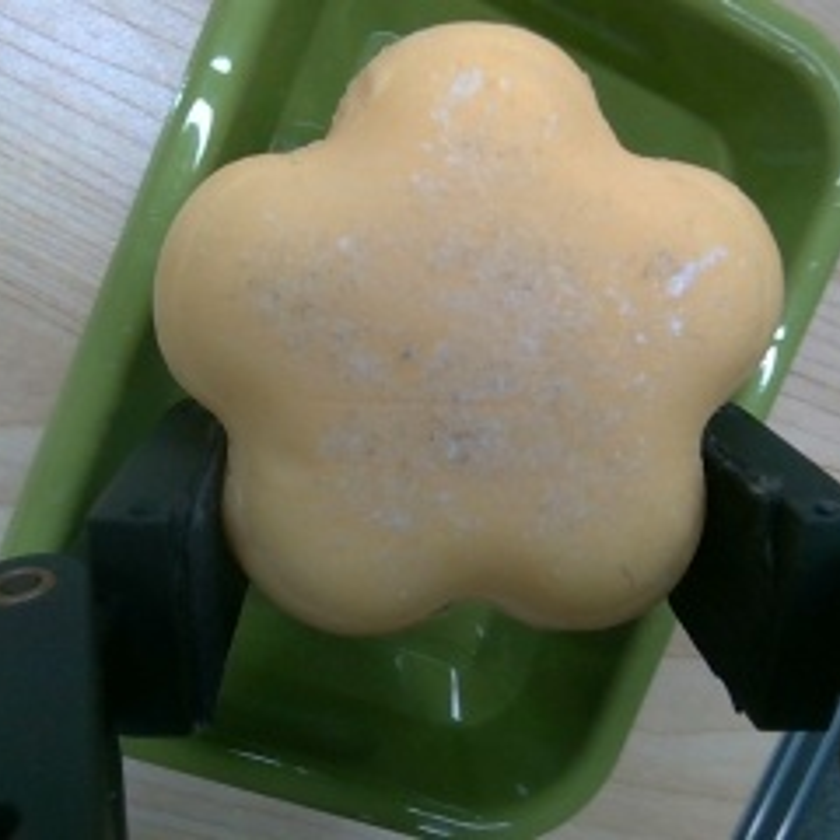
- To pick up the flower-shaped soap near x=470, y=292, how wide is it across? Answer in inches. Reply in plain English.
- The estimated width of the flower-shaped soap near x=470, y=292 is 2.4 inches.
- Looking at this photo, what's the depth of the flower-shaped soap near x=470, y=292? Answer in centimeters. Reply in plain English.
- From where the picture was taken, the flower-shaped soap near x=470, y=292 is about 7.0 centimeters away.
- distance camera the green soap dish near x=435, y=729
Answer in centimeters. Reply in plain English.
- Relative to the camera, the green soap dish near x=435, y=729 sits at a depth of 13.0 centimeters.
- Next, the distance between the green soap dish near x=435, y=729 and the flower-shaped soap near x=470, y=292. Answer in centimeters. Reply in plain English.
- Taking depth into account, the green soap dish near x=435, y=729 and the flower-shaped soap near x=470, y=292 are 8.8 centimeters apart.
